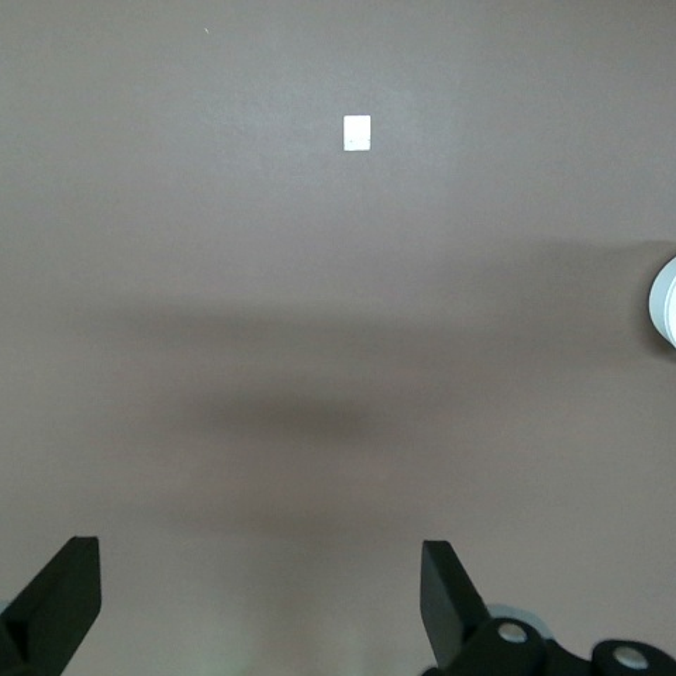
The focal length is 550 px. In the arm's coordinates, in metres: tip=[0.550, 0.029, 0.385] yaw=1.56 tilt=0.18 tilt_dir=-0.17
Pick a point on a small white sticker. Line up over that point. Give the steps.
Small white sticker: pixel (357, 126)
Going straight down, the gripper lands at: (298, 303)
Offset right in the image ≈ 0.056 m
Offset up in the image ≈ 0.163 m
Image right, in the arm's axes = (cos(yaw), sin(yaw)) = (cos(1.56), sin(1.56)) = (0.011, 1.000)
Image up, in the arm's axes = (-sin(yaw), cos(yaw)) = (-1.000, 0.011)
Move = offset right × image right + offset up × image up = 0.056 × (0.011, 1.000) + 0.163 × (-1.000, 0.011) = (-0.162, 0.058) m
Target = tip + move = (0.550, 0.029) + (-0.162, 0.058) = (0.388, 0.087) m
Length of the move = √((-0.162)² + 0.058²) = 0.172 m
Lined up already (within 0.02 m)? 0.172 ≥ 0.02, so no
